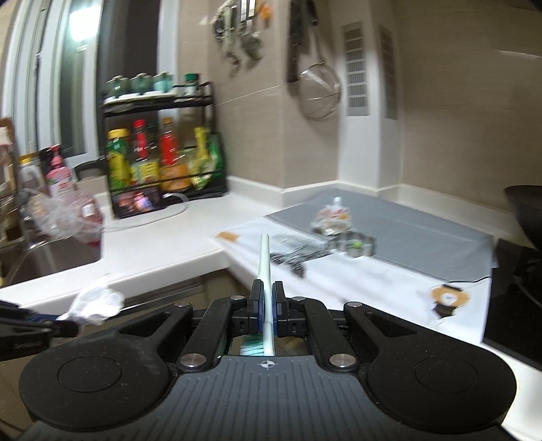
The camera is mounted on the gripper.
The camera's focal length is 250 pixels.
Looking at this photo, what's the depth of point column 140, row 336?
Close to 7.0 centimeters.
Taking depth into account, what's the distance between point column 466, row 319 and point column 140, row 336?
The distance is about 34.1 centimeters.
Could you estimate how far point column 154, row 173 is from the camera?
It's 76.5 centimeters away.
Of the two, point column 466, row 319 and point column 280, row 136, which one is farther back?
Point column 280, row 136 is farther.
Say which is more distant from the camera: point column 342, row 91 or point column 468, row 117.
The farther one is point column 342, row 91.
Guess how far point column 332, row 77 is from the lens.
I'd say 60.9 centimeters.
